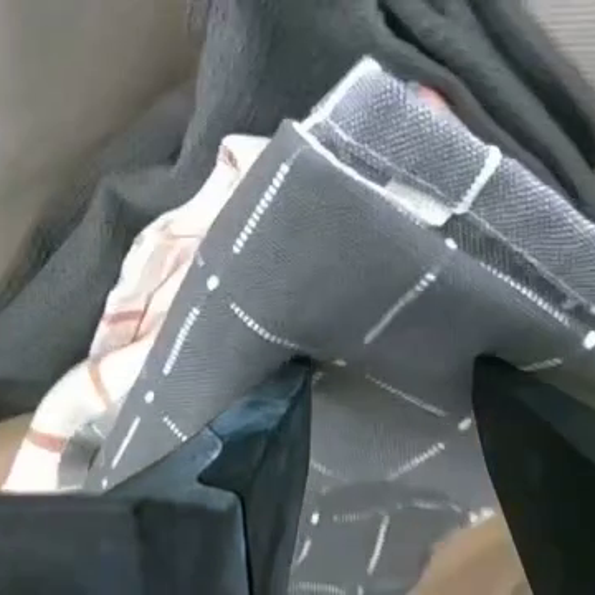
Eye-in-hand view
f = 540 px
**how much the gripper must go left-right, up-down and front-back for touching the towel at (473, 283)?**
right: 1.4 cm, up: 2.5 cm and back: 0.6 cm

